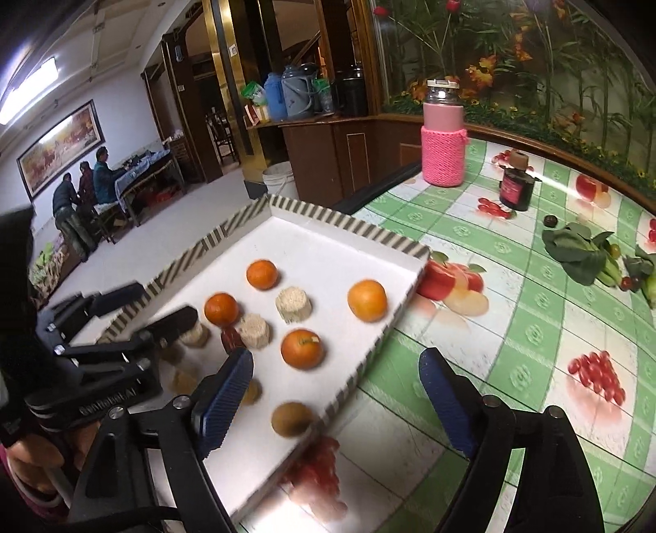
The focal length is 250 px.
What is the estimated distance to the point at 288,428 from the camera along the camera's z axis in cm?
13.9

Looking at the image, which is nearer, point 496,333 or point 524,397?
point 524,397

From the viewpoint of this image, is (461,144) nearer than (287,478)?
No

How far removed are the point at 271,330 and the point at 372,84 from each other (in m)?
1.351

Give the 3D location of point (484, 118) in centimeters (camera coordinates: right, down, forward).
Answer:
(68.5, -75.3, 82.6)

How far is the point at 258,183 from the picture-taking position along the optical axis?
6.728ft

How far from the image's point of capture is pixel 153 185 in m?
2.910

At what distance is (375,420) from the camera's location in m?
0.156

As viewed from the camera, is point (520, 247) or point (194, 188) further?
point (194, 188)

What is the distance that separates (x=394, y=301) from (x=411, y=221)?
14.6cm

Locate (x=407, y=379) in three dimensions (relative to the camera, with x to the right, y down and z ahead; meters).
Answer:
(0.055, 0.073, 0.175)

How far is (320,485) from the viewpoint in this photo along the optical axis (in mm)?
126

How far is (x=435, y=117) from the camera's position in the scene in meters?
0.309

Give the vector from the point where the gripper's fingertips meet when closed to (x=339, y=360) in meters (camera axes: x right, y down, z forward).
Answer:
(0.003, 0.024, 0.061)

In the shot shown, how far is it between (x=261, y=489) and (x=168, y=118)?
502.8cm

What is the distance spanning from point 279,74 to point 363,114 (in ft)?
2.151

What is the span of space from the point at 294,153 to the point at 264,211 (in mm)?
1377

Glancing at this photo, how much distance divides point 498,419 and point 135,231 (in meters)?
3.620

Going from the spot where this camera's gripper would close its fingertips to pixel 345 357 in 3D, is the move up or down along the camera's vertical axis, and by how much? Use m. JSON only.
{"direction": "down", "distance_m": 0.022}

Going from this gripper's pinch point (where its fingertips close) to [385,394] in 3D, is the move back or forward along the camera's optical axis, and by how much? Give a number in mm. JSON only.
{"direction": "forward", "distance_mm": 40}

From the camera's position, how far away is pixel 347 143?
125.0 centimetres

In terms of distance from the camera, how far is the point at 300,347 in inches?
6.79

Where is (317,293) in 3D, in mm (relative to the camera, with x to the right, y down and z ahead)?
(-16, 10, 239)

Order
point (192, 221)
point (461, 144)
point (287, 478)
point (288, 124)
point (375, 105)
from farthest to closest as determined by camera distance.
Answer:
point (192, 221), point (288, 124), point (375, 105), point (461, 144), point (287, 478)

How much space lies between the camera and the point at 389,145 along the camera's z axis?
121.3 cm

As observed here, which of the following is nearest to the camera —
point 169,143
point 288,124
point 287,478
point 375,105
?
point 287,478

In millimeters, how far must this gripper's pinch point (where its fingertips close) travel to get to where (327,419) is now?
57
